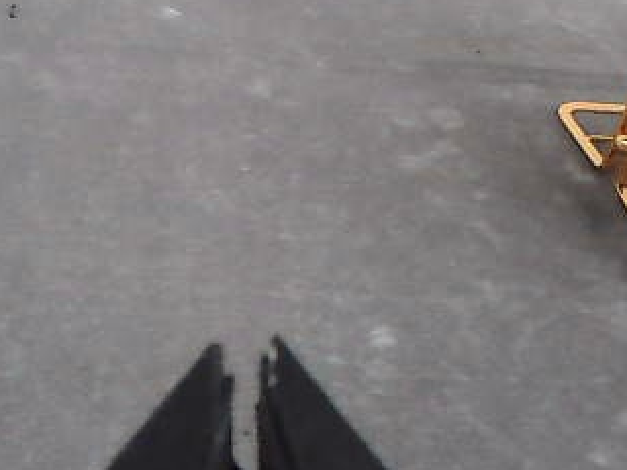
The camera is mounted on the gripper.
How much is the distance from point (611, 285) to point (560, 391)?
1. 2.5 in
2. 5.4 in
1.
Verify: point (617, 299) has smaller depth from the camera than point (576, 162).
1. Yes
2. No
1.
what is distance of point (560, 391) to the camera
1. 7.2 in
2. 4.4 in
3. 19.1 in
4. 11.7 in
4.
Tell me how far into the scene point (213, 135) sits, measured from the camera.
1. 8.0 in
2. 50.7 in
3. 27.5 in
4. 14.9 in
4.
From the camera's viewpoint, is point (572, 385) closer in than point (168, 466)?
1. Yes
2. No
2.
Point (611, 285) is how far from the camera?
1. 13.5 in
2. 1.7 in
3. 6.7 in
4. 3.3 in
1.
Next, the distance between point (576, 162) and point (213, 135).
1. 4.2 in
2. 6.1 in
2.
